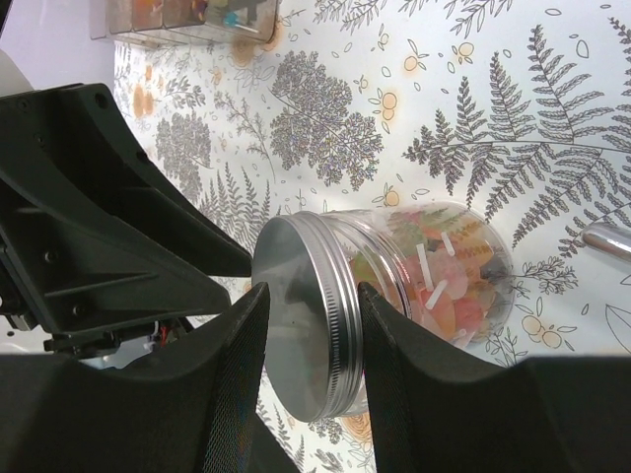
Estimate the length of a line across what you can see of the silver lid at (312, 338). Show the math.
Actual size ~ 7.5 cm
Edges: (293, 215), (324, 416)
Size in pixels = sqrt((324 - 293)**2 + (416 - 215)**2) = 203 px
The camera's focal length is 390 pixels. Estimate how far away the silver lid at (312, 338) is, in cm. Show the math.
Distance = focal length * actual size / size in pixels = 390 * 7.5 / 203 = 14.4 cm
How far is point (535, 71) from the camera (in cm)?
17.7
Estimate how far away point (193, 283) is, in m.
0.17
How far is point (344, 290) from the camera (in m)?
0.13
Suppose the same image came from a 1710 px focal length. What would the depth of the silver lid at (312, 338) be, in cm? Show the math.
Distance = focal length * actual size / size in pixels = 1710 * 7.5 / 203 = 63.2 cm
